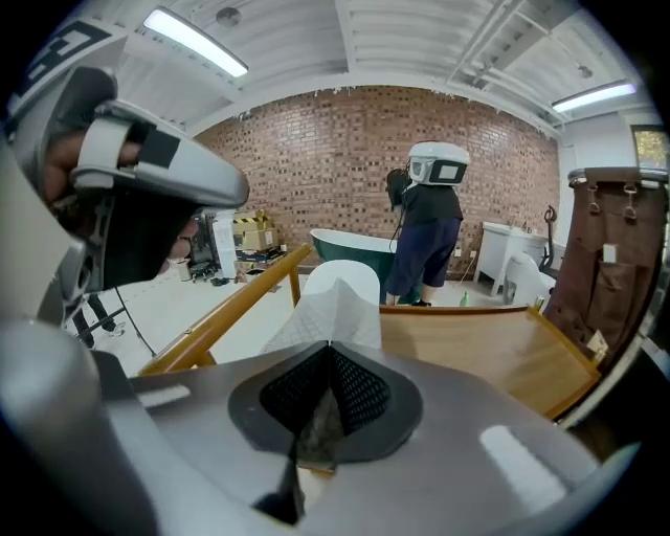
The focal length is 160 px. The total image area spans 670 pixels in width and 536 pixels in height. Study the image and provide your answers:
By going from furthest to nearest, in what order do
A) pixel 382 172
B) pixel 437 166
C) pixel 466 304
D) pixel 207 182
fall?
pixel 382 172 → pixel 466 304 → pixel 437 166 → pixel 207 182

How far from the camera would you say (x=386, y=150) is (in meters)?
1.497

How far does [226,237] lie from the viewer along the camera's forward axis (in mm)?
1868

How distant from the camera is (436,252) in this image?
0.944 metres

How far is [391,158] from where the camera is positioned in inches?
59.87

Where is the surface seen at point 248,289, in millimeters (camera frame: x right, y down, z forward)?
(-116, 35, 204)

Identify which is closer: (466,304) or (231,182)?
(231,182)

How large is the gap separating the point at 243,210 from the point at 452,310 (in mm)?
2492

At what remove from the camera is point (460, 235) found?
5.389ft

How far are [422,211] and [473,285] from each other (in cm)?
165.1

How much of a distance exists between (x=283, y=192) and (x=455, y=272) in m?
2.502

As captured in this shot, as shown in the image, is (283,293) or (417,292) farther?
(283,293)

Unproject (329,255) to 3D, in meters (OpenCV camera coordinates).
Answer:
(-0.024, -0.074, 1.350)

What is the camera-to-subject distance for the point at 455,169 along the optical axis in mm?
676

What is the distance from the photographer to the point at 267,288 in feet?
0.770

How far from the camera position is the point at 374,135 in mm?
1461

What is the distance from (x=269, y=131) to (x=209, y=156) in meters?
2.387
